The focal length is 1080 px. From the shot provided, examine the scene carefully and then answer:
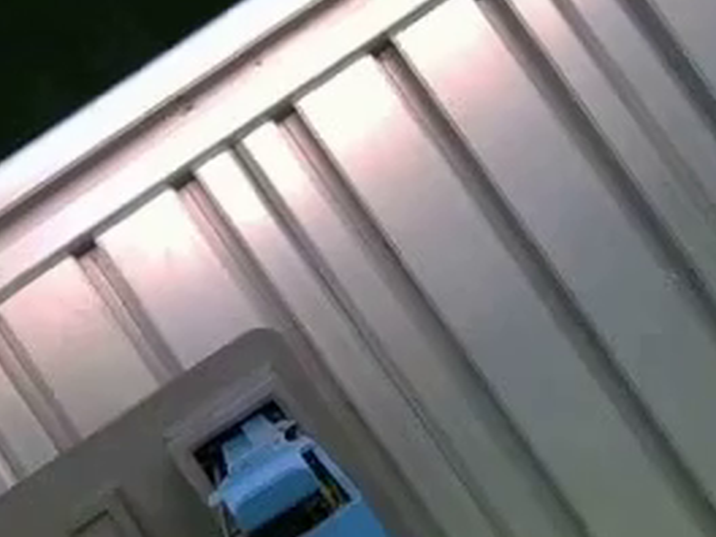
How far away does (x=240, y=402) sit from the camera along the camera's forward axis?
31.1cm

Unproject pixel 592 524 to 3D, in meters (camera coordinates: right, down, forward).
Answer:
(0.076, 0.084, 0.362)

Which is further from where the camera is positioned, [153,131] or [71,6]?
[71,6]

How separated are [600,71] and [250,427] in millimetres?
171

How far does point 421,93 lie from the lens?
14.47 inches

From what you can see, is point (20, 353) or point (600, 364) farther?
point (600, 364)

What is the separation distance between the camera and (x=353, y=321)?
1.174 feet

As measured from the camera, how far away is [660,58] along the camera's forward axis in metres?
0.377

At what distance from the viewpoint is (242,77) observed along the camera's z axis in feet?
1.170

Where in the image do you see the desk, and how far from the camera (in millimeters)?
(714, 158), 376 millimeters

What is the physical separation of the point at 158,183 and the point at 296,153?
0.047 m

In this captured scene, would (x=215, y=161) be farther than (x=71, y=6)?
No

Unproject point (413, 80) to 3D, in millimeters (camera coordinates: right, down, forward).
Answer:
(18, -63, 368)

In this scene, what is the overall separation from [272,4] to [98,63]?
844 millimetres

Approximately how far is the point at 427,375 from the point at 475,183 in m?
0.066

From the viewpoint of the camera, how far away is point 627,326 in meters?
0.368

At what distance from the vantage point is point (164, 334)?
0.346 m

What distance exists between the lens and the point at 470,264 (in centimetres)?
36.3
